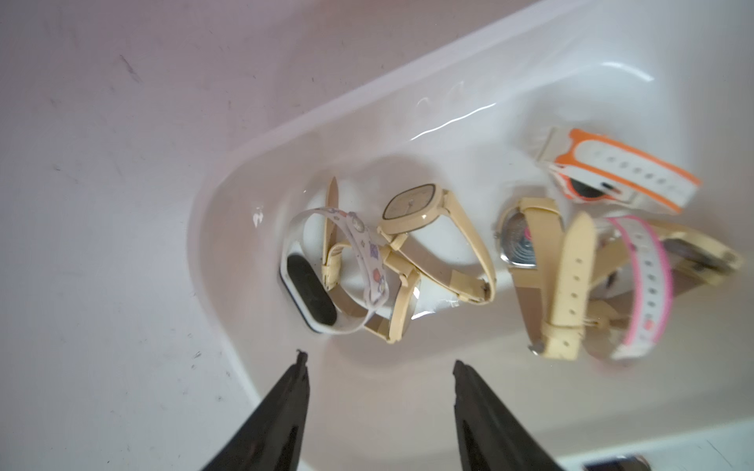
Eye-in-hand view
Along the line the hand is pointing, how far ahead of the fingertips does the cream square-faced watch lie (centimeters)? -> 6.2 cm or so.
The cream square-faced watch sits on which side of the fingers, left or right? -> Confirmed: right.
